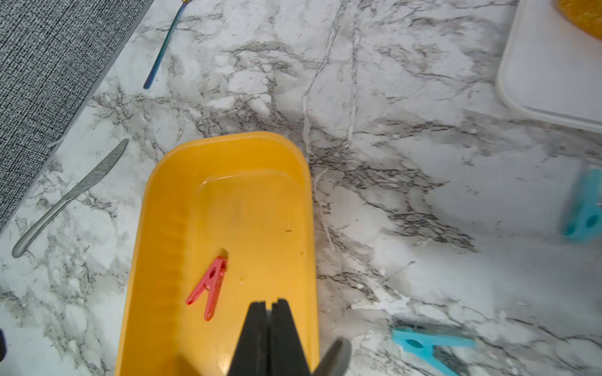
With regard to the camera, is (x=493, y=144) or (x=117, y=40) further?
(x=117, y=40)

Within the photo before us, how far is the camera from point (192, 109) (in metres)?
0.33

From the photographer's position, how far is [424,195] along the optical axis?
0.842ft

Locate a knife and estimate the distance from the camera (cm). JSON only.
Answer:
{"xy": [76, 191], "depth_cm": 33.2}

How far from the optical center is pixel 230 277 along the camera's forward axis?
0.26 metres

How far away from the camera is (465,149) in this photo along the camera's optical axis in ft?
0.86

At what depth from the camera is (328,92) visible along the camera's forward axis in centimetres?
30.2

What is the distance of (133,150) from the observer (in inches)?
13.15

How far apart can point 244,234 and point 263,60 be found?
213 mm

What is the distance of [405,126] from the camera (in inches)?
10.88

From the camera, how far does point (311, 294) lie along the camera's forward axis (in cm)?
18.9

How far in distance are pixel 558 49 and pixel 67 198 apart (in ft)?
1.94

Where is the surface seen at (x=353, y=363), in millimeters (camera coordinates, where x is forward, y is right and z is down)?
(233, 41, 137)

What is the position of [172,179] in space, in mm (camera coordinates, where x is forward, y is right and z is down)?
(255, -136, -8)

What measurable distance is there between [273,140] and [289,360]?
0.580 feet

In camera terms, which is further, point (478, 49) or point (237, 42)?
point (237, 42)

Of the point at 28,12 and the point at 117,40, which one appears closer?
the point at 28,12
